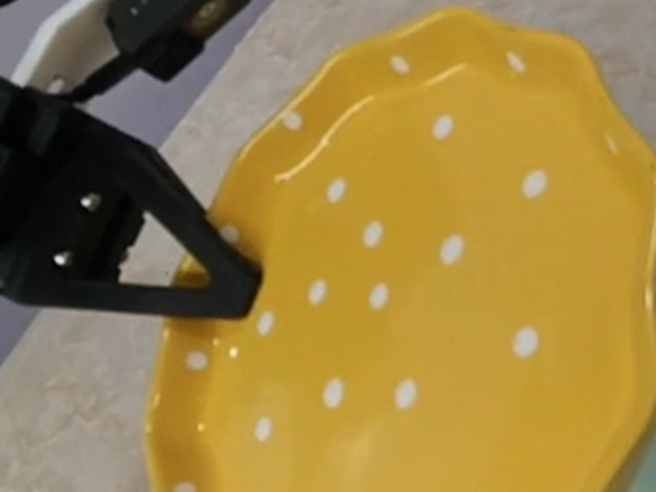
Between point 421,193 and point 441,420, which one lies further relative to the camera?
point 421,193

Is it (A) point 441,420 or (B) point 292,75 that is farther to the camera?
(B) point 292,75

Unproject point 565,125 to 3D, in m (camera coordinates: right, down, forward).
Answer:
(0.064, -0.033, 0.279)

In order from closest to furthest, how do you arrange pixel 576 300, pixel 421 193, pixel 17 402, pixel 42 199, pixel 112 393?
pixel 576 300 → pixel 421 193 → pixel 42 199 → pixel 112 393 → pixel 17 402

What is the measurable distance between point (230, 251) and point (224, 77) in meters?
0.447

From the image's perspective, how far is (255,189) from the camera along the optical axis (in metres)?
0.360

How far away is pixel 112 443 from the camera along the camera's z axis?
2.101 feet

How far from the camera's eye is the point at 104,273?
38.1 centimetres

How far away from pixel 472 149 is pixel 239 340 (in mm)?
107

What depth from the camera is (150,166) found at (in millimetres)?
360

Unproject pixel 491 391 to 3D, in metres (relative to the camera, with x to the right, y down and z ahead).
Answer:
(0.042, 0.037, 0.267)

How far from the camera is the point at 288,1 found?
781 mm

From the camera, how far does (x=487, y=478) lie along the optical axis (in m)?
0.257

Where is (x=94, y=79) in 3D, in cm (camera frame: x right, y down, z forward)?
(-8.5, -6.0, 38.2)

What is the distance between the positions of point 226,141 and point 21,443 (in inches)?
9.87

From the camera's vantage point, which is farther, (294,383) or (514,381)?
(294,383)

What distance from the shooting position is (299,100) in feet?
1.133

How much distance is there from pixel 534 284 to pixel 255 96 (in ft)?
1.633

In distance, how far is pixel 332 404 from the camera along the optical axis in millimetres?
309

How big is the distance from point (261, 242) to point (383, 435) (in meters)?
0.094

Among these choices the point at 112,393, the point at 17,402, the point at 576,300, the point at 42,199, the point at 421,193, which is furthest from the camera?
the point at 17,402

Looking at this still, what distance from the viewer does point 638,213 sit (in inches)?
9.75

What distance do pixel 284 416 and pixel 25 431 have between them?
44.4 cm
